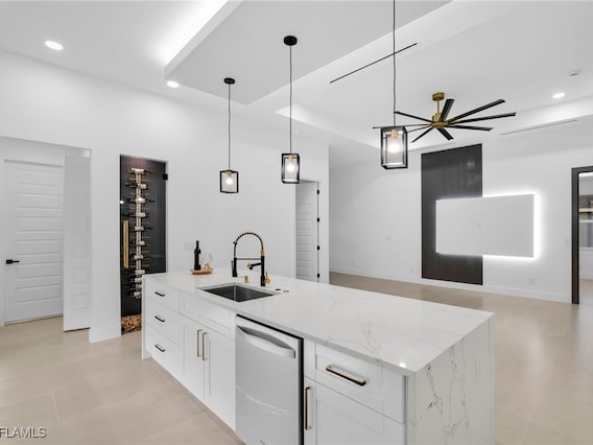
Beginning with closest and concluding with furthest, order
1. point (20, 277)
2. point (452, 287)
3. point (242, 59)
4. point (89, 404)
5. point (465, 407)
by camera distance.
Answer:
1. point (465, 407)
2. point (89, 404)
3. point (242, 59)
4. point (20, 277)
5. point (452, 287)

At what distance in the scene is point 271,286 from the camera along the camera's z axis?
257cm

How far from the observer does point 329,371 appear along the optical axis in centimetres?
132

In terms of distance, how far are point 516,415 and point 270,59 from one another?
11.5 ft

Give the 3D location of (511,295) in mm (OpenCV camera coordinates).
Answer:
(4116, 1391, 5755)

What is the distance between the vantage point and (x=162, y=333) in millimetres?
2784

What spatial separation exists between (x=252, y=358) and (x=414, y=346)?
902 millimetres

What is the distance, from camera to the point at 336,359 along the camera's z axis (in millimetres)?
1307

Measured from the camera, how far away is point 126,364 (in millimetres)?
3112

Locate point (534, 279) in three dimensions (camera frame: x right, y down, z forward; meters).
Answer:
(4.38, 1.05, 5.51)

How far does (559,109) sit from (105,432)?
6.97m

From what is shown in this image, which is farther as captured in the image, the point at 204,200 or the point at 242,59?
the point at 204,200

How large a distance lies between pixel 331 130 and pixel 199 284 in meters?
4.00

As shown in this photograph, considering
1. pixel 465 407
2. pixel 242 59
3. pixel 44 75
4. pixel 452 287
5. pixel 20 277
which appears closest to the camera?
pixel 465 407

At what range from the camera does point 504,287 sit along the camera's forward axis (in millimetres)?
5844

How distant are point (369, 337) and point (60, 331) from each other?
14.3ft

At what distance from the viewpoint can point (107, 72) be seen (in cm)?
371

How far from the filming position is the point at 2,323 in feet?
13.7

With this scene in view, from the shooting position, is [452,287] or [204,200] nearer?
[204,200]

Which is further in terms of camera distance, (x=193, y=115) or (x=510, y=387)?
(x=193, y=115)

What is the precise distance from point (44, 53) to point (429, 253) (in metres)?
7.13

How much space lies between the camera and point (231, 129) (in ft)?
16.5

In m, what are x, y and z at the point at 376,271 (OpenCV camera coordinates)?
(2.07, 1.26, 7.90)
